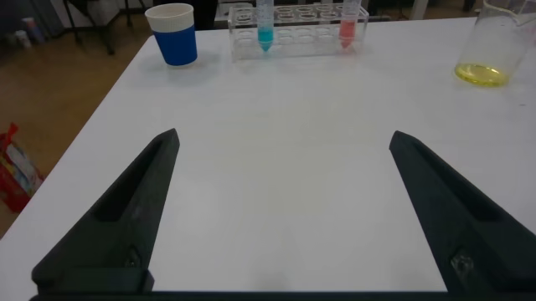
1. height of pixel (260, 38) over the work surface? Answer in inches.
1.5
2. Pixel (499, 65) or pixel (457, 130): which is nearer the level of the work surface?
pixel (457, 130)
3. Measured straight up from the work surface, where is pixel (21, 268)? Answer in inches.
0.0
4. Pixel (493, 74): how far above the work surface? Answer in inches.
1.0
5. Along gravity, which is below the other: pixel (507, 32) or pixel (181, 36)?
pixel (181, 36)
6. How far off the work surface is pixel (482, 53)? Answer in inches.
2.0
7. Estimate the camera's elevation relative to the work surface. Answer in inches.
9.0
